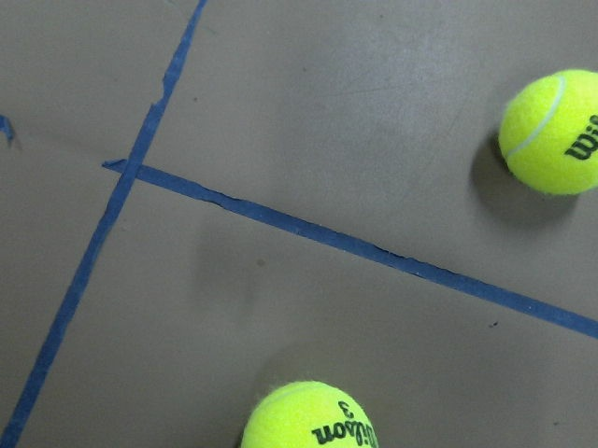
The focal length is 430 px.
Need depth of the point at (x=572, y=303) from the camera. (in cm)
26.2 cm
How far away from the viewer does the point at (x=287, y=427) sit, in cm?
19.6 cm
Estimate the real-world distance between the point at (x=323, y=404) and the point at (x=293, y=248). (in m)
0.096 m
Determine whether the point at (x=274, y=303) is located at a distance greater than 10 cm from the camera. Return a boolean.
true
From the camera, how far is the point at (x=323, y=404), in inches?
8.0 in
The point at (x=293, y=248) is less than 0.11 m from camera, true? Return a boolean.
false
